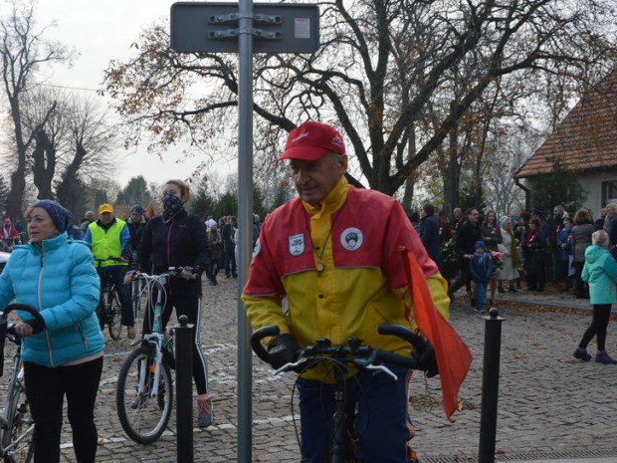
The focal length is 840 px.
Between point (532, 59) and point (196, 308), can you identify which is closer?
point (196, 308)

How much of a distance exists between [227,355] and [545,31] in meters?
14.9

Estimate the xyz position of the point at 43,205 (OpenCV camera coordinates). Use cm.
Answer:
(-153, -15, 475)

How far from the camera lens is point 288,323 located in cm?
348

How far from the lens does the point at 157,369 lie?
670 cm

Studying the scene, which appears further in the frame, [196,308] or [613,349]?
[613,349]

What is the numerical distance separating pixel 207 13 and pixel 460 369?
6.84 feet

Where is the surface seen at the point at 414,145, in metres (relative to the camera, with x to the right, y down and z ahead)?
(3.03, -2.46, 24.67)

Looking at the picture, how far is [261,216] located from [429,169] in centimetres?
1018

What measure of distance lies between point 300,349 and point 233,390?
5.79 m

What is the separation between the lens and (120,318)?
40.7 feet

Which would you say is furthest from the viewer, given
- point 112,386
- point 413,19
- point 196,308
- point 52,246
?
point 413,19

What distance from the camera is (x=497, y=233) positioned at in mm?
18848

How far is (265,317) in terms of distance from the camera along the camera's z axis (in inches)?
135

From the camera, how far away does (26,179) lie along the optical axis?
5833 centimetres

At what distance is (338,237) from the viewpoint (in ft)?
11.0

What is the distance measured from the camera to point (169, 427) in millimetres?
7050

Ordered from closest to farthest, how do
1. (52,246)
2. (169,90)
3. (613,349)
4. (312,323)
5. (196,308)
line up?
1. (312,323)
2. (52,246)
3. (196,308)
4. (613,349)
5. (169,90)

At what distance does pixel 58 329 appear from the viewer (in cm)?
458

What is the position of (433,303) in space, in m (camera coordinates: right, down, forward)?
(0.46, 0.27, 3.15)

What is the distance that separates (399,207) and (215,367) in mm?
7219

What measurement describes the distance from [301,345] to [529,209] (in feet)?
81.7
